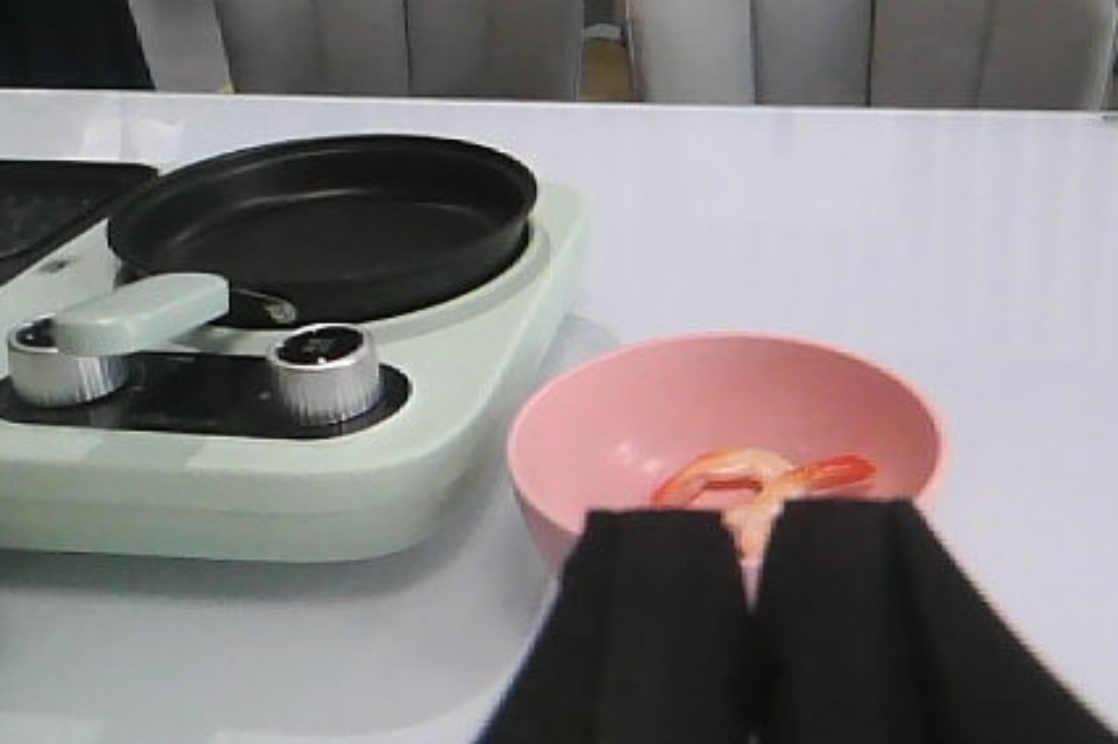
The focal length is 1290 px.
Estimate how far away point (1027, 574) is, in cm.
42.8
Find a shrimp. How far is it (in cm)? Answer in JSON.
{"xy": [764, 471], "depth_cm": 44.0}
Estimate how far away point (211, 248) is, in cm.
52.9
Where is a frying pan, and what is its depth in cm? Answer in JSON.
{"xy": [322, 211], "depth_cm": 57.2}
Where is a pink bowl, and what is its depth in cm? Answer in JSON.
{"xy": [651, 393], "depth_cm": 44.3}
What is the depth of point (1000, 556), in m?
0.437
